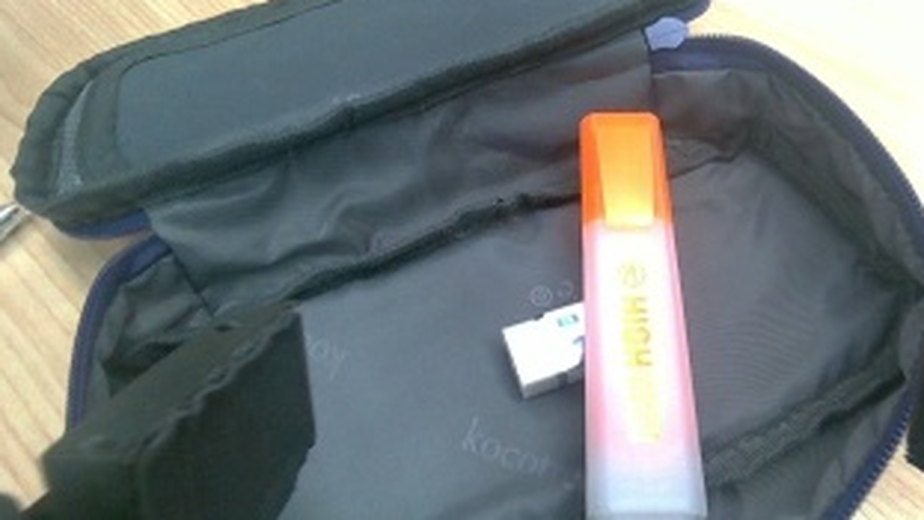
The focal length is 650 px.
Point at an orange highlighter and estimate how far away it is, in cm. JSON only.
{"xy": [646, 485], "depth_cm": 13.3}
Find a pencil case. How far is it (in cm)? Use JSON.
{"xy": [322, 144], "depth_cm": 18.4}
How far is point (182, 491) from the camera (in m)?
0.058
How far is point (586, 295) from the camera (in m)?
0.163
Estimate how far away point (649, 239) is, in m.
0.165
